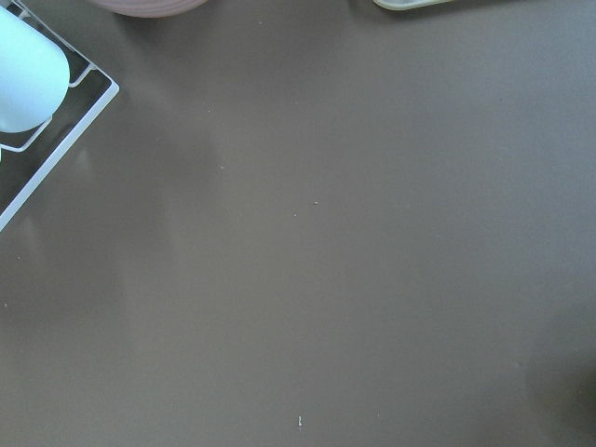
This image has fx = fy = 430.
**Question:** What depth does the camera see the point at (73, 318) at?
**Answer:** approx. 14.9 inches

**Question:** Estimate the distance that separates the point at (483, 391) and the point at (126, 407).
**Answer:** approx. 12.5 inches

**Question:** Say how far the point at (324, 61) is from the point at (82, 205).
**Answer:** approx. 10.0 inches

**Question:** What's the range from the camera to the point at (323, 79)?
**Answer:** approx. 15.6 inches

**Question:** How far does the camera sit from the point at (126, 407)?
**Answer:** approx. 14.8 inches

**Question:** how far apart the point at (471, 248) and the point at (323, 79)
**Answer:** approx. 8.1 inches

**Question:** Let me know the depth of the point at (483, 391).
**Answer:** approx. 15.3 inches

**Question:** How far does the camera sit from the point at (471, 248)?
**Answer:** approx. 15.5 inches

